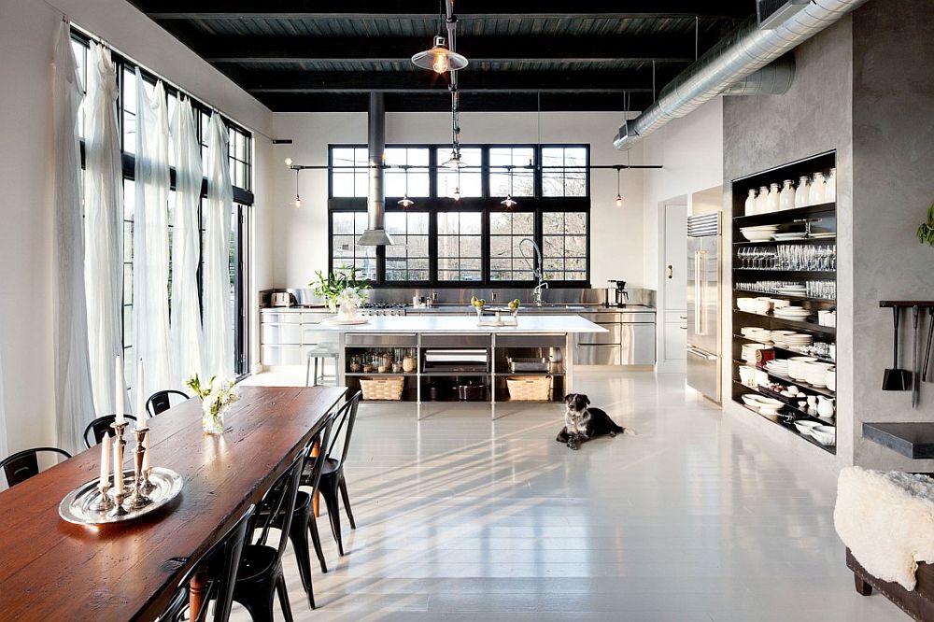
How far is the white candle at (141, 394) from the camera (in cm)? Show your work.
Endpoints: (140, 359), (142, 429)
Actual span ≈ 21.5 cm
Span in the image = √((142 - 140)² + (429 - 359)²) = 70 px
Focal length ≈ 630 px
Depth = focal length · actual span / span in the image = 630 · 21.5 / 70 = 193.5 cm
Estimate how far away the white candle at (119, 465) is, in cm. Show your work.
Endpoints: (117, 437), (119, 494)
Actual span ≈ 18.1 cm
Span in the image = √((119 - 117)² + (494 - 437)²) = 57 px
Depth = focal length · actual span / span in the image = 630 · 18.1 / 57 = 200.1 cm
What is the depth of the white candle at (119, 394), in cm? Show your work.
Endpoints: (119, 356), (119, 423)
Actual span ≈ 20.0 cm
Span in the image = 423 - 356 = 67 px
Depth = focal length · actual span / span in the image = 630 · 20.0 / 67 = 188.1 cm
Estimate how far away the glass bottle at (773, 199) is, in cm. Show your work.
Endpoints: (773, 183), (772, 211)
Actual span ≈ 24.6 cm
Span in the image = √((773 - 772)² + (211 - 183)²) = 28 px
Depth = focal length · actual span / span in the image = 630 · 24.6 / 28 = 553.5 cm
